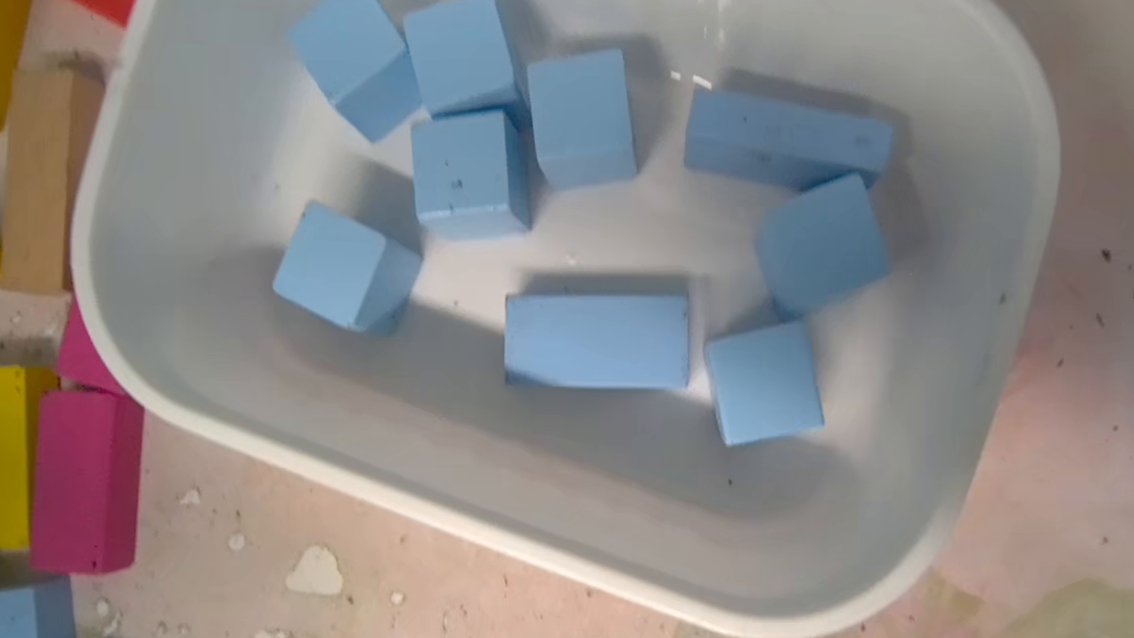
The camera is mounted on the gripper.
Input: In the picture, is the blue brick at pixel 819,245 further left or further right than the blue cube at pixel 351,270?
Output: right
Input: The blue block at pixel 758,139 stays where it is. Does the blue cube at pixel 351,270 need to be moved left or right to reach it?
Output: right
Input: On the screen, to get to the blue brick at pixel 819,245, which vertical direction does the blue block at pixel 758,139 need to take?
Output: down
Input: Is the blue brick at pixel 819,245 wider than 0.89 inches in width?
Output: yes
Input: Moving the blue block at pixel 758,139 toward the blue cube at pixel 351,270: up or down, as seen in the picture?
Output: down
